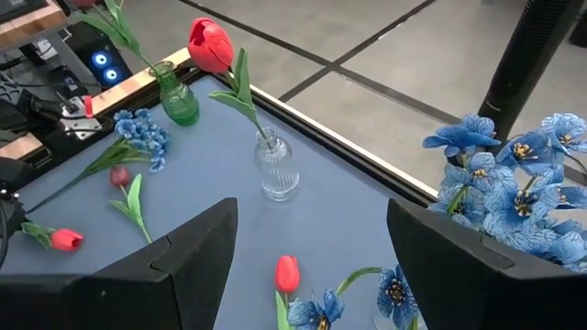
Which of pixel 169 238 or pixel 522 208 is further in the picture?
pixel 522 208

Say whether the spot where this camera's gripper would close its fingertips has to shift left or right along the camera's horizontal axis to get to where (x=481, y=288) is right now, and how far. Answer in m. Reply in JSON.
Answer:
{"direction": "right", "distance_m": 0.030}

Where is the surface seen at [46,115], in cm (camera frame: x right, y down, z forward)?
(-47.8, -9.1, 57.6)

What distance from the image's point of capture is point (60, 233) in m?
0.483

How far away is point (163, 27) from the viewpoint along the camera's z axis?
295.2cm

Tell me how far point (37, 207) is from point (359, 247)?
604 mm

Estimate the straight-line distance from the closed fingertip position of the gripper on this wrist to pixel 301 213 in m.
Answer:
0.378

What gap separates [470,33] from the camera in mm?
2156

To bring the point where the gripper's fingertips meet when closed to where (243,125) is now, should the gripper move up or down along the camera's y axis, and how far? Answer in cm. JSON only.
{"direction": "up", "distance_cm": 9.6}

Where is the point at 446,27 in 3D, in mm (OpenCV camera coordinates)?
(1180, -1028, 2257)

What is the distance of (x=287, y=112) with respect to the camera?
62.3cm

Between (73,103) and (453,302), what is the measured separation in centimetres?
89.0

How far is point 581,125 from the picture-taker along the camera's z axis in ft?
0.506

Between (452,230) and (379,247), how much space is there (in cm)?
37.4

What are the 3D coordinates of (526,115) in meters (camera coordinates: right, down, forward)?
(1.280, -0.254, 1.605)

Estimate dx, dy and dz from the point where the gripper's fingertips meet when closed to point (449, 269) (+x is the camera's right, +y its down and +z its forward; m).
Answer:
(0.029, 0.008, -0.036)

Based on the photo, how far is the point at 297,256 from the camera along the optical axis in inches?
17.24

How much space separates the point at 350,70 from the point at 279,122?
5.333 feet

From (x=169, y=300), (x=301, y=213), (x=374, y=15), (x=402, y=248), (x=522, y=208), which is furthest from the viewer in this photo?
(x=374, y=15)

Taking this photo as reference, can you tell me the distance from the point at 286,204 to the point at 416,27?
2.336 metres

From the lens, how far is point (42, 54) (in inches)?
90.46

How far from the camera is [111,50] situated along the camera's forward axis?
6.269ft

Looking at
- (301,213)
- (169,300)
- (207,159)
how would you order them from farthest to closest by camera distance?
1. (207,159)
2. (301,213)
3. (169,300)

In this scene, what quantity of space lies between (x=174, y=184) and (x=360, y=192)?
0.338m

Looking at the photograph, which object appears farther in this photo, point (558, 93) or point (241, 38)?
point (241, 38)

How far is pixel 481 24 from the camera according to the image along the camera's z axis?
2.199 m

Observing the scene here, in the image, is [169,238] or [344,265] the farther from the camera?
[344,265]
